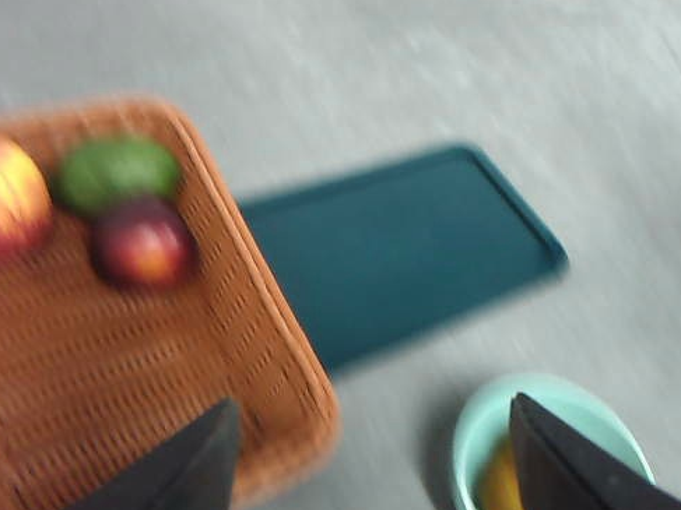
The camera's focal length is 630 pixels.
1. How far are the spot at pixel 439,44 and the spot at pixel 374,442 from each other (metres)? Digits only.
0.460
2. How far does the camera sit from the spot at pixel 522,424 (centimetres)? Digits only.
10.9
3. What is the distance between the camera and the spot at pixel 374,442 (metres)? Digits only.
0.406
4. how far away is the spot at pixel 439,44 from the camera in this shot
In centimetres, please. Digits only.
69.0
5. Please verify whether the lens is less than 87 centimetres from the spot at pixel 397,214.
yes
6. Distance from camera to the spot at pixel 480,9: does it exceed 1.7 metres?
no
